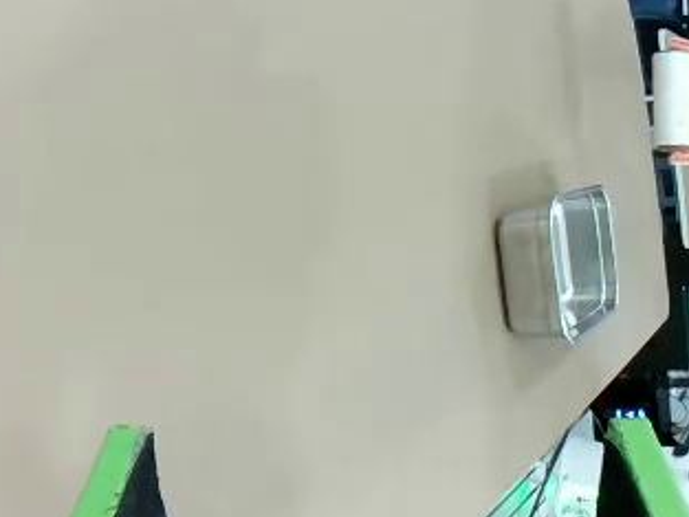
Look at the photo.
[request] Please determine how far apart the surface at [135, 355] and the table at [177, 78] are. A rough figure will do.
[reply] 135 mm
[request] Of the surface at [593, 51] and the table at [177, 78], is the latter farther from the camera? Return a boolean.
[reply] false
[request] I want to know how far the surface at [225, 344] is from the camera. A rough figure will do.
[reply] 395 mm
[request] how much further back is the surface at [615, 23] compared to the surface at [135, 355]
A rough figure will do.
[reply] 737 mm
[request] camera to the surface at [335, 443] distance pls
A rough figure will do.
[reply] 464 mm
[request] How far into the scene is the surface at [322, 469], counting from the camera? A rough figure will do.
[reply] 452 mm
[request] Depth of the surface at [388, 326] from the viewer? A rough figure will do.
[reply] 522 mm
